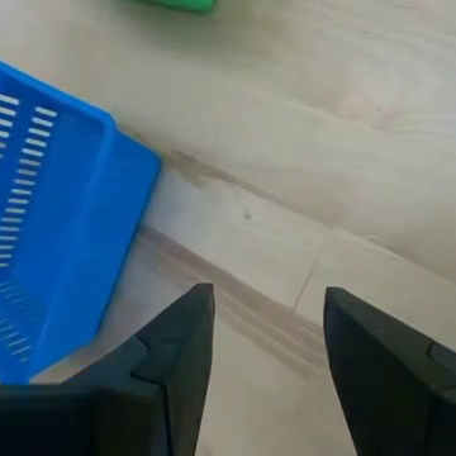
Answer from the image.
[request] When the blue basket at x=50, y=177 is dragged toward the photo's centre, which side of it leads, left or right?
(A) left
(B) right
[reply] (B) right
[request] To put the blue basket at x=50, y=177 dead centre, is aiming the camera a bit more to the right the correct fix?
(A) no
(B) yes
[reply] (A) no
